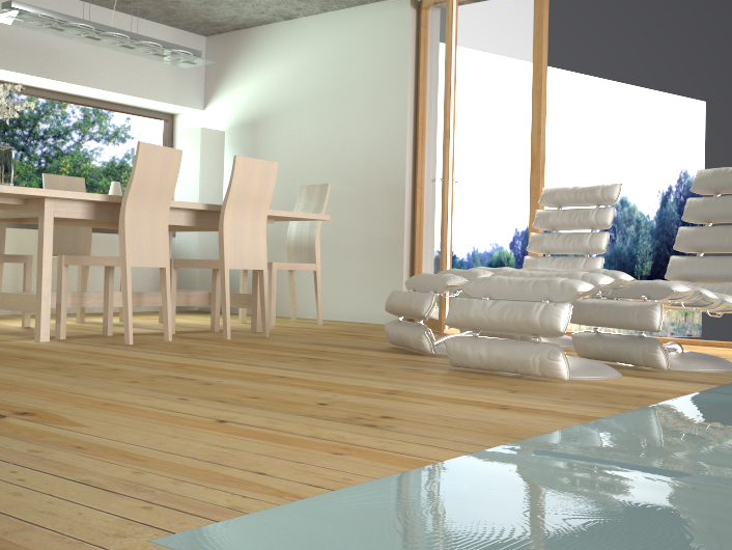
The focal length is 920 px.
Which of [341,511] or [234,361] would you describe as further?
[234,361]

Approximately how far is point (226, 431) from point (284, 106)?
5.58 metres

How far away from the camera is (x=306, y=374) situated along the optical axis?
139 inches

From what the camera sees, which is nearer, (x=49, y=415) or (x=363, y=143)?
(x=49, y=415)

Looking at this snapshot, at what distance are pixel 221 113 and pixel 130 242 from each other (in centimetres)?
363

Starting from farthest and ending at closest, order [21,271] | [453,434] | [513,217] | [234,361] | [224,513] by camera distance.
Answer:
[513,217], [21,271], [234,361], [453,434], [224,513]

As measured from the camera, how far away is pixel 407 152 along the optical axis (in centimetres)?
683

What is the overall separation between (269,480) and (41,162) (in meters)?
6.16

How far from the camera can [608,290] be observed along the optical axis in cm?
393

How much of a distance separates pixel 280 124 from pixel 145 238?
310cm

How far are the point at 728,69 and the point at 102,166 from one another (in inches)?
194

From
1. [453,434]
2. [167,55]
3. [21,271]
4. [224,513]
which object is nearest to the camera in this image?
[224,513]

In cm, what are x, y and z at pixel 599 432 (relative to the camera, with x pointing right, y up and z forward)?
(61, -41, 246)

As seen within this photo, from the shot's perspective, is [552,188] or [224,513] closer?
[224,513]

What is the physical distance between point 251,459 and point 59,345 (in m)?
2.73

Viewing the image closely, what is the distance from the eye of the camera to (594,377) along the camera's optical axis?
3.71m

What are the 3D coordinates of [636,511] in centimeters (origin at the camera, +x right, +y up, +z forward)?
(47, -41, 165)

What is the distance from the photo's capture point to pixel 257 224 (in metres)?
5.29

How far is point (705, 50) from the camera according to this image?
5.72 metres

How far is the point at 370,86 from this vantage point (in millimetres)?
7021

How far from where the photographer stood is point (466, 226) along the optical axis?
2492cm

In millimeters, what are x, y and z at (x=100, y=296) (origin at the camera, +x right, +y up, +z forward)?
(-1562, -125, 5317)

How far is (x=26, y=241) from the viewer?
6698 millimetres
